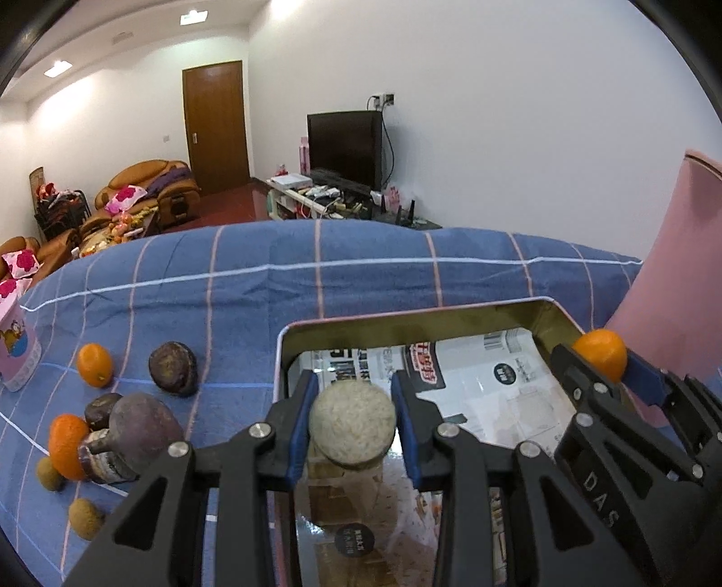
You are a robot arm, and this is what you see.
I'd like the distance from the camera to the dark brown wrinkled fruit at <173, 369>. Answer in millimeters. 154 millimetres.
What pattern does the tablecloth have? Crossing white and pinkish lines
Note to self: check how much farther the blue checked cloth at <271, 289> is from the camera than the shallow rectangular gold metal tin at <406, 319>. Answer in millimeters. 33 millimetres.
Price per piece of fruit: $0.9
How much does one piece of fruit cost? $0.9
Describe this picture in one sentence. A black gripper holds a pale round object above a newspaper-lined metal tin on a cloth-covered table with several fruits, with a living room behind.
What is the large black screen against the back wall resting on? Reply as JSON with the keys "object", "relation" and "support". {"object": "black screen", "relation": "on", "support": "low cabinet"}
